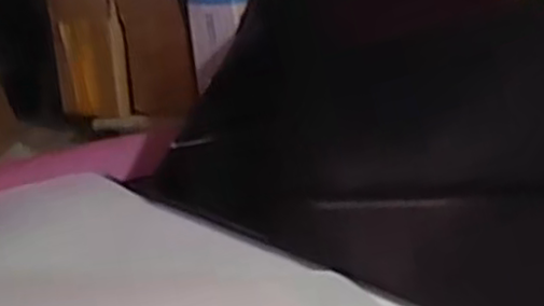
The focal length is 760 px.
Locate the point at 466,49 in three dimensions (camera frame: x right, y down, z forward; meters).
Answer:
(0.247, -0.133, 1.037)

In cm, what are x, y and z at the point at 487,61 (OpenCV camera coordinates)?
(27.2, -11.5, 103.3)

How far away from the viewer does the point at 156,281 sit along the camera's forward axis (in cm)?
56.2

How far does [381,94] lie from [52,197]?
1.820 feet

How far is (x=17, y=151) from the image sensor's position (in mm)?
1037

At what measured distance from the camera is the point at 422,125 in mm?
1124

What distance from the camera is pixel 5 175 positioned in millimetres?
903

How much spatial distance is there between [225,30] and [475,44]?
0.330 meters

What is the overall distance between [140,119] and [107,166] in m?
0.099

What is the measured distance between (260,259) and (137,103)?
1.455 ft

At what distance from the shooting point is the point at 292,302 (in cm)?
55.9

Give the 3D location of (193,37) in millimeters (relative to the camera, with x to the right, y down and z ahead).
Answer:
(-97, -141, 935)

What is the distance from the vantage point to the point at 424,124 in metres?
1.123

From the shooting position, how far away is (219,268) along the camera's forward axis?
0.606 m

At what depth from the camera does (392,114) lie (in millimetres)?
1135

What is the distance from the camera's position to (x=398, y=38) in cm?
107.0
